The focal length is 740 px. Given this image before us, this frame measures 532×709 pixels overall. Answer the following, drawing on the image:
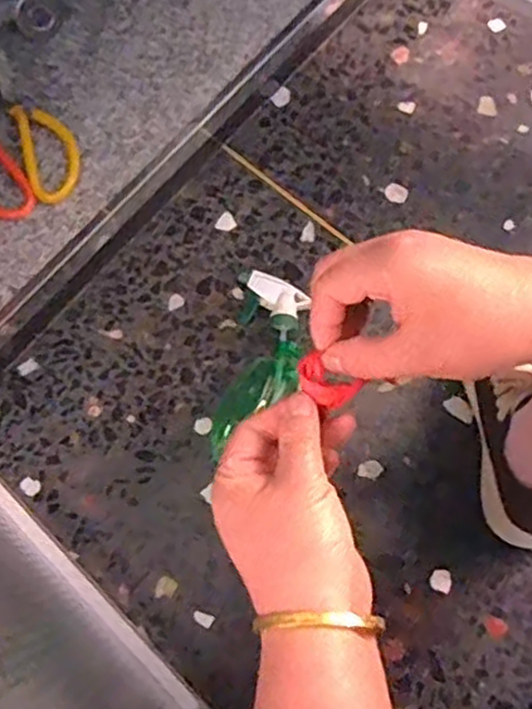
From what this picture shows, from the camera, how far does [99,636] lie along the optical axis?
1.770 ft

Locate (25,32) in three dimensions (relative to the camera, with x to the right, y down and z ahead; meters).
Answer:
(-0.225, -0.301, 0.676)

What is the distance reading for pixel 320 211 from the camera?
789mm

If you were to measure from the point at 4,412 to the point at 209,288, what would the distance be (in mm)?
243

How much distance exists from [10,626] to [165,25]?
0.547 meters

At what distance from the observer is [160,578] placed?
689mm

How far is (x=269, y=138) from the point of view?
0.810m

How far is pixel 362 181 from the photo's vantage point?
802mm

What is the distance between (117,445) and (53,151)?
11.22 inches

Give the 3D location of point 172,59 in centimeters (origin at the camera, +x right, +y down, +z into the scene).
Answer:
(-8.8, -27.7, 68.7)

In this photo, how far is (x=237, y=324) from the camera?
75.9 centimetres

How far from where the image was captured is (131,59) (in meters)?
0.683

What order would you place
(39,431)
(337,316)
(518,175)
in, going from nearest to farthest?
(337,316) < (39,431) < (518,175)

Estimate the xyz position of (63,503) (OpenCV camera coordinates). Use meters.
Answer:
(-0.196, 0.144, 0.701)

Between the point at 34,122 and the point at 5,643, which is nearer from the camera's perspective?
the point at 5,643

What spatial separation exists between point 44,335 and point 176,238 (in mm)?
172

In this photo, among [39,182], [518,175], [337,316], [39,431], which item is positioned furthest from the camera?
[518,175]

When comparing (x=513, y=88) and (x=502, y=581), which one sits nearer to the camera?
(x=502, y=581)

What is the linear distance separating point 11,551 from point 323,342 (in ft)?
0.993

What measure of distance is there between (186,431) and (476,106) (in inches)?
18.78

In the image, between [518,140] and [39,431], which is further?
[518,140]

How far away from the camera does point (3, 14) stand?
26.58 inches

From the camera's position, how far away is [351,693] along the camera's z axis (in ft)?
0.993
